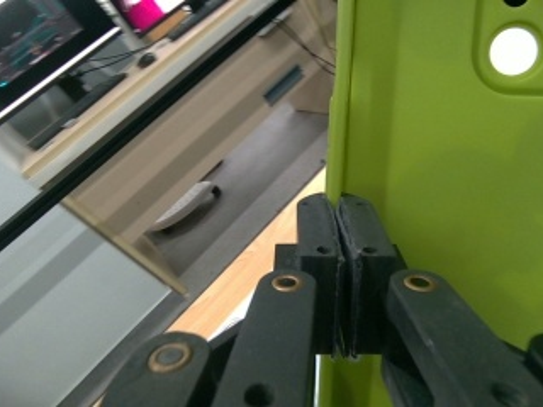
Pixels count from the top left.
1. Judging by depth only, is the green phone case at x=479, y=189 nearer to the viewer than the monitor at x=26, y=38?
Yes
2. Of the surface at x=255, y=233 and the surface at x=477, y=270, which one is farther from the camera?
The surface at x=255, y=233
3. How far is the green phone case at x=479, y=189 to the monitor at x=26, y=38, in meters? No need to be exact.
Roughly 1.7 m
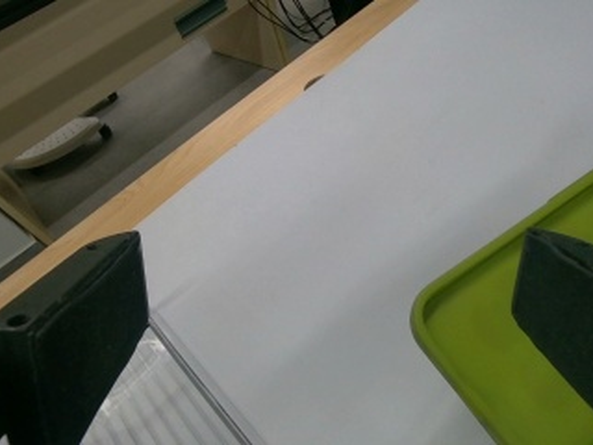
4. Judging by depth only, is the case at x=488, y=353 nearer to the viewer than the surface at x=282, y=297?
Yes
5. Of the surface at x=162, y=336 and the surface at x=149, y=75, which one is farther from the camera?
The surface at x=149, y=75
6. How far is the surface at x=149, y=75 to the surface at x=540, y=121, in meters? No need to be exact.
Roughly 2.1 m
